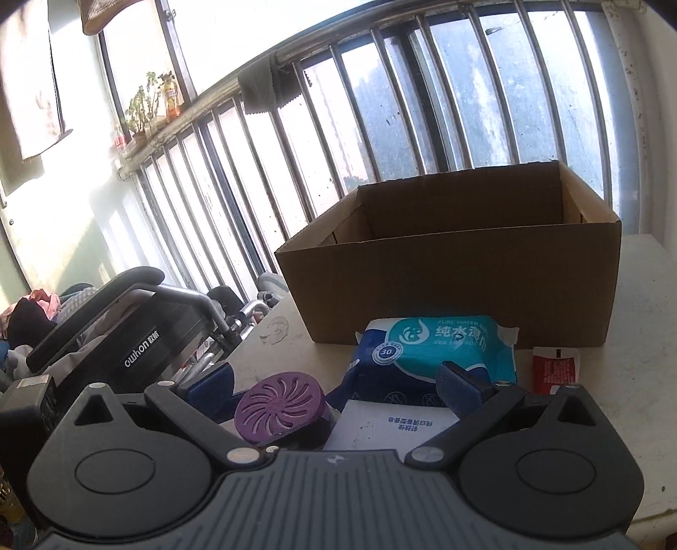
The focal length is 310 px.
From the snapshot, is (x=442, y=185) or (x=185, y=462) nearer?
(x=185, y=462)

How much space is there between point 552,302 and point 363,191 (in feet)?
1.155

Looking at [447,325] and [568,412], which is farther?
[447,325]

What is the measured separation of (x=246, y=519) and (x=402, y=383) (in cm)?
18.7

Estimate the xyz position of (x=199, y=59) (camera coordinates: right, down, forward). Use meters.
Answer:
(-0.824, -1.344, 1.287)

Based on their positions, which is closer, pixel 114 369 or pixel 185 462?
pixel 185 462

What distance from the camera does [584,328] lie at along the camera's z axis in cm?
22.9

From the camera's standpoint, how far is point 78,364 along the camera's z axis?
0.381 m

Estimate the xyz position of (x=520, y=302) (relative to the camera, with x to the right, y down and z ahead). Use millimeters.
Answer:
(158, 9, 243)

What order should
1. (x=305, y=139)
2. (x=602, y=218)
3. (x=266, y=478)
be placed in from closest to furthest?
1. (x=266, y=478)
2. (x=602, y=218)
3. (x=305, y=139)

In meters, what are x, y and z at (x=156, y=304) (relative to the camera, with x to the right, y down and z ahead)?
(-0.367, 0.024, 0.536)

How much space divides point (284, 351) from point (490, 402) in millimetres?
345

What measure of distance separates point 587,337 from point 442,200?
0.942 feet

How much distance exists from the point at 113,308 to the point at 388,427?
1.740ft

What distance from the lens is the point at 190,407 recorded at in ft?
0.232

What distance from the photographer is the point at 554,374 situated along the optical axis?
0.695ft

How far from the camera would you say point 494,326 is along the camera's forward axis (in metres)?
0.235

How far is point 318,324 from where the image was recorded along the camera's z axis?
0.362 meters

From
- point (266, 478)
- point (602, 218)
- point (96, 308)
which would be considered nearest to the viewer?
point (266, 478)

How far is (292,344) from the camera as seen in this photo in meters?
0.401

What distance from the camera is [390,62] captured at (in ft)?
3.120

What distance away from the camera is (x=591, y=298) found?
0.690 feet

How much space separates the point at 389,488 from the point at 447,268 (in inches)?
9.02
